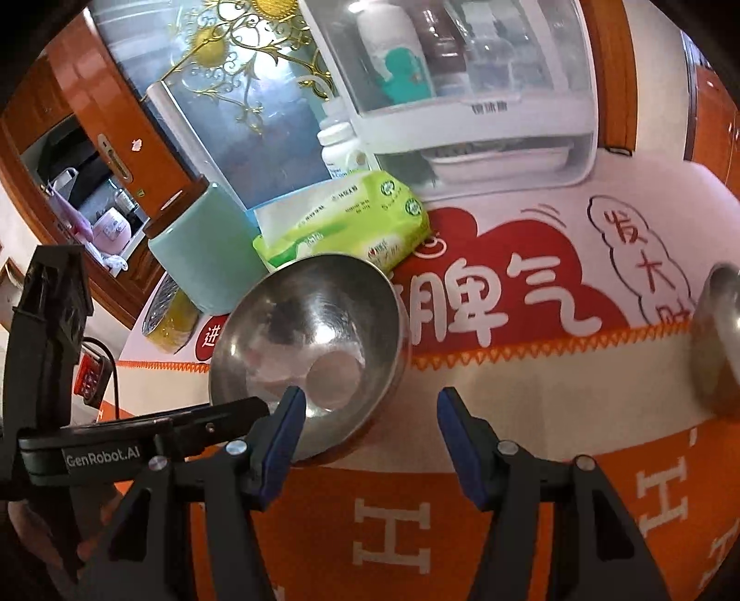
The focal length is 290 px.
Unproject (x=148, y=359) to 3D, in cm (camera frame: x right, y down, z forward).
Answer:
(-31.9, 5.9, 31.0)

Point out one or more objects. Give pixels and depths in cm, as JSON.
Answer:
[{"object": "white storage box", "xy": [467, 88], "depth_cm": 18.6}]

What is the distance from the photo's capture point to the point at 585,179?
0.759 feet

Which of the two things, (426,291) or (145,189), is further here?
(145,189)

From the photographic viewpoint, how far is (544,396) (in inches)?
5.55

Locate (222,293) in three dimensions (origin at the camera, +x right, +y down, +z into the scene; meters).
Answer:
(-0.155, -0.026, 0.266)

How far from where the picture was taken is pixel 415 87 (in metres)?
0.198

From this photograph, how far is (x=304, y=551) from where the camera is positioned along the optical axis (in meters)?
0.129

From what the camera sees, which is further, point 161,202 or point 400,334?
point 161,202

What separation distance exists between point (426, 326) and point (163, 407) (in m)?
0.294

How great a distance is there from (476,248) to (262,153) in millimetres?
400

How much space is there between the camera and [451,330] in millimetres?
190

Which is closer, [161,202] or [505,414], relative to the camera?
[505,414]

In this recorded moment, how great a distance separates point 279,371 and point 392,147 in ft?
0.696

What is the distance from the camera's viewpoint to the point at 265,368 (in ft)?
0.562

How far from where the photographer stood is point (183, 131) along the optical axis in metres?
0.275

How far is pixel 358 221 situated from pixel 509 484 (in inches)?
7.88

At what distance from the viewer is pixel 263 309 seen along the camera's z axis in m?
0.175
